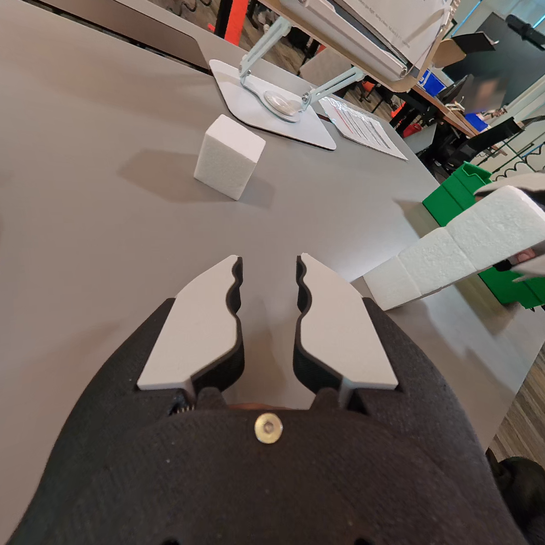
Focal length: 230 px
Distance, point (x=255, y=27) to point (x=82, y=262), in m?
4.693

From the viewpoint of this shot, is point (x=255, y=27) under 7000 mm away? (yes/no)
Yes.

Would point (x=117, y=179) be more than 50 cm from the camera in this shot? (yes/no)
No.

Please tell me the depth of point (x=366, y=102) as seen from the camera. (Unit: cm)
411.3

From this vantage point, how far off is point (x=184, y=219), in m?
0.201

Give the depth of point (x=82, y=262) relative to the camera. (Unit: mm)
147

